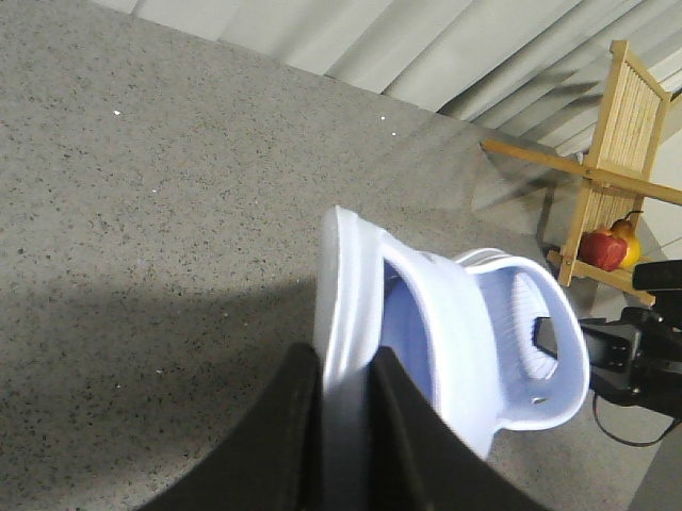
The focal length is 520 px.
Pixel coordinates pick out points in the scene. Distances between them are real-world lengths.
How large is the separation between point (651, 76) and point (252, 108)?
88.6 centimetres

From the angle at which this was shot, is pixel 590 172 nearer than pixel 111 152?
No

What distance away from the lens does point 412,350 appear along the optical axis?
163mm

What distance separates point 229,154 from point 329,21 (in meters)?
0.221

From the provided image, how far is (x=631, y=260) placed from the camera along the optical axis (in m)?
0.909

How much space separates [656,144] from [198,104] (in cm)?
106.7

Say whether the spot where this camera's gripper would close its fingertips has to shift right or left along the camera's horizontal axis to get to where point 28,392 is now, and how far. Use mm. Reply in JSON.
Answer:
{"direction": "left", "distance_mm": 161}

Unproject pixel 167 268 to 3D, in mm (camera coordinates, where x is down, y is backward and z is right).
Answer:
(24, -369, -122)

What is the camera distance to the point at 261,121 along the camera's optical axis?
533 millimetres

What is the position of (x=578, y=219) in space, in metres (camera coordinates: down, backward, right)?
(-0.024, -0.868, 0.388)

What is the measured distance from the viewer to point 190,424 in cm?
32.7

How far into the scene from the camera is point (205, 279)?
387 millimetres

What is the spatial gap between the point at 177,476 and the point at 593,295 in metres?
0.909

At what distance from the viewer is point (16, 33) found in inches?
14.70

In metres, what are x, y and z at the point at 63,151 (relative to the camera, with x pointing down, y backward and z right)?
(-0.056, -0.356, -0.187)

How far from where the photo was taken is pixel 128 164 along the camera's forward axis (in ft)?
1.275

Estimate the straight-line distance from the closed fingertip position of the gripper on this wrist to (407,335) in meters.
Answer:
0.053

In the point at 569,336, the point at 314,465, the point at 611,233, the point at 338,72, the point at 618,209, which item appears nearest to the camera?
the point at 314,465

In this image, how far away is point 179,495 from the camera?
61 millimetres

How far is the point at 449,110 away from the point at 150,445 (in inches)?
30.91

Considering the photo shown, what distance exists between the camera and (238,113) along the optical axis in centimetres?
51.2

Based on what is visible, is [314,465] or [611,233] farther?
[611,233]

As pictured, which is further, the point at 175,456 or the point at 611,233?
the point at 611,233

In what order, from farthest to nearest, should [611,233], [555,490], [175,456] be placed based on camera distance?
1. [611,233]
2. [555,490]
3. [175,456]

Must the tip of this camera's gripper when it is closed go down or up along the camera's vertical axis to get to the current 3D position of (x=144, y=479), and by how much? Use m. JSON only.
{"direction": "down", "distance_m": 0.102}

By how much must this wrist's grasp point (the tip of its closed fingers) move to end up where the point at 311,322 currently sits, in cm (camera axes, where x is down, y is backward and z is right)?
(4.2, -33.0, -2.5)

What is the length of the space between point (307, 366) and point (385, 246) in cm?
5.2
